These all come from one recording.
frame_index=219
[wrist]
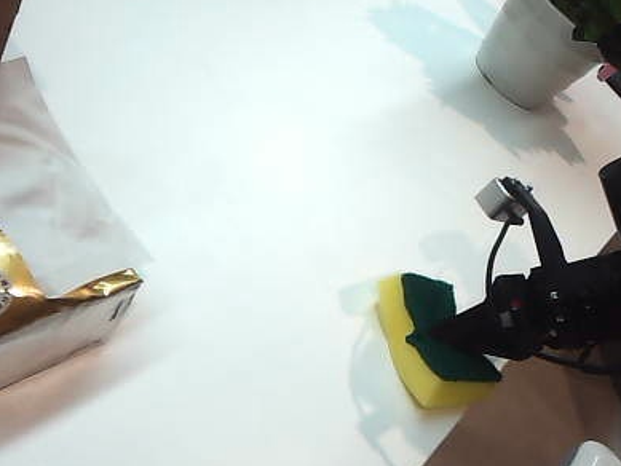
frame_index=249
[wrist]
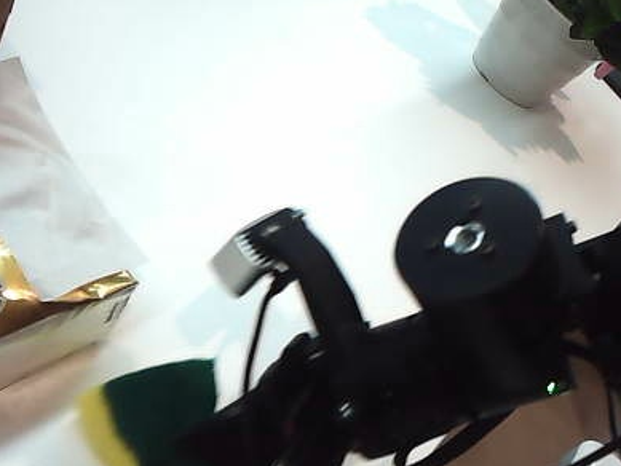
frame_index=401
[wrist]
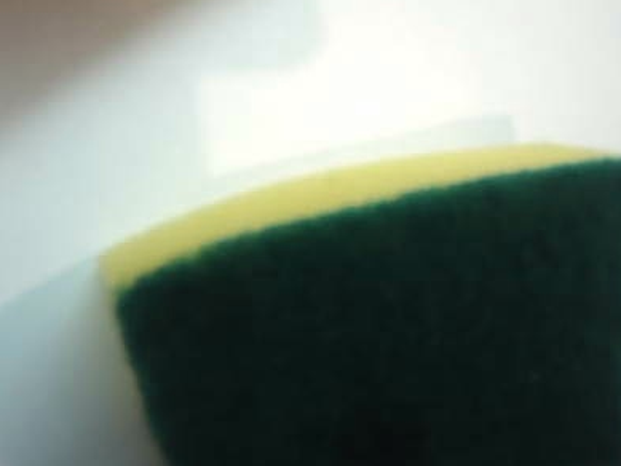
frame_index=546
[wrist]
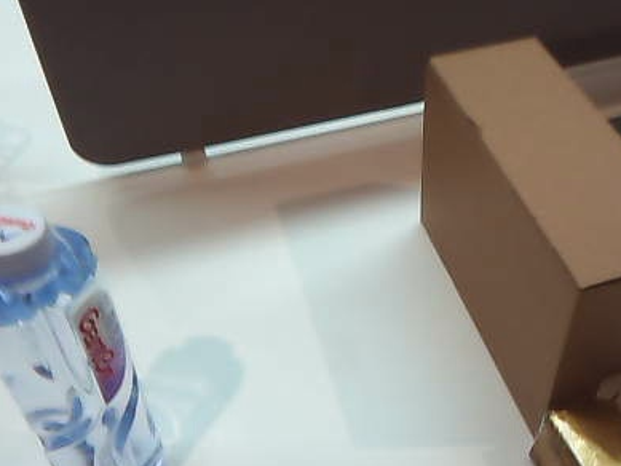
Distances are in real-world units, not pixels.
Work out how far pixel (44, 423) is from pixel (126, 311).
20.2 cm.
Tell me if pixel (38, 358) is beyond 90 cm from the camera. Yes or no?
No.
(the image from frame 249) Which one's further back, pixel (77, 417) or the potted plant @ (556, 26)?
The potted plant @ (556, 26).
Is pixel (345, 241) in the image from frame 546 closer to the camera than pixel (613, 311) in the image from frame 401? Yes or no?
No.
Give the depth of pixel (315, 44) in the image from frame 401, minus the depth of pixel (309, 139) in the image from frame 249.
-53.1 cm.
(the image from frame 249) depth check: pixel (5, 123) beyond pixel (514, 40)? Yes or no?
No.
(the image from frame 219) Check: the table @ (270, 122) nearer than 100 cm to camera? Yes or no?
Yes.
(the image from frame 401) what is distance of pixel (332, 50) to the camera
10.8 cm.
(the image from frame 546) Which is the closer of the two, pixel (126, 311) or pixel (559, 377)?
Pixel (559, 377).
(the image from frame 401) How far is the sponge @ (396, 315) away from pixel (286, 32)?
4.7 cm.
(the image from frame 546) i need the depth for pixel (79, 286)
35.3 cm.
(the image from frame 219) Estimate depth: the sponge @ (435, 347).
52.0 cm.
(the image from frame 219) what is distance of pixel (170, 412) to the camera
40.8 cm.
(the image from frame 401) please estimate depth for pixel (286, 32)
10.5 cm.
